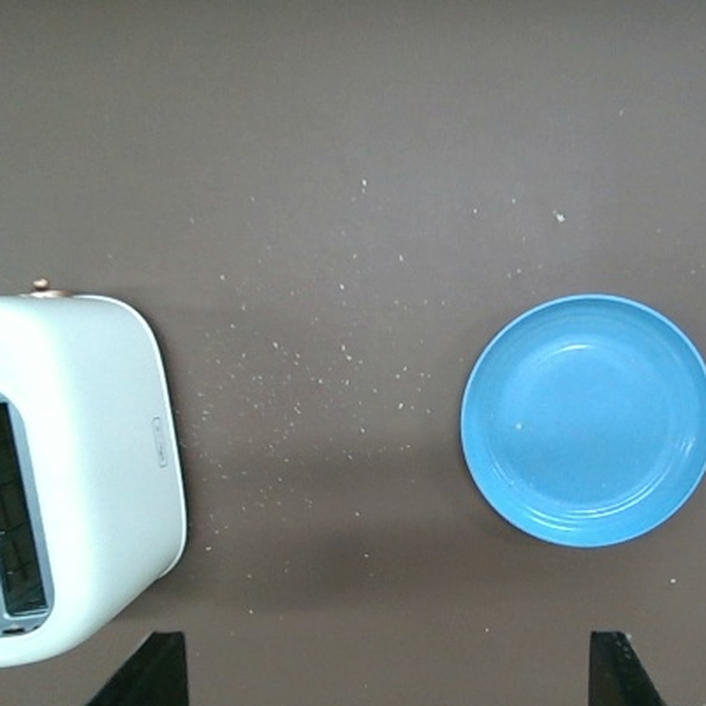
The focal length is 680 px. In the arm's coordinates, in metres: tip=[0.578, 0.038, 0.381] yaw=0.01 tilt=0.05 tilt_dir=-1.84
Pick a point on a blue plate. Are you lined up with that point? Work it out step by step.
Blue plate: pixel (590, 405)
Spot straight below the gripper: (427, 401)
Offset right in the image ≈ 0.129 m
Offset up in the image ≈ -0.004 m
Image right, in the arm's axes = (cos(yaw), sin(yaw)) = (cos(0.01), sin(0.01)) = (1.000, 0.010)
Image up, in the arm's axes = (-sin(yaw), cos(yaw)) = (-0.010, 1.000)
Move = offset right × image right + offset up × image up = 0.129 × (1.000, 0.010) + (-0.004) × (-0.010, 1.000) = (0.129, -0.003) m
Goal = tip + move = (0.578, 0.038) + (0.129, -0.003) = (0.707, 0.035) m
Length of the move = √(0.129² + (-0.003)²) = 0.129 m
Lined up (within 0.02 m)? 0.129 ≥ 0.02, so no
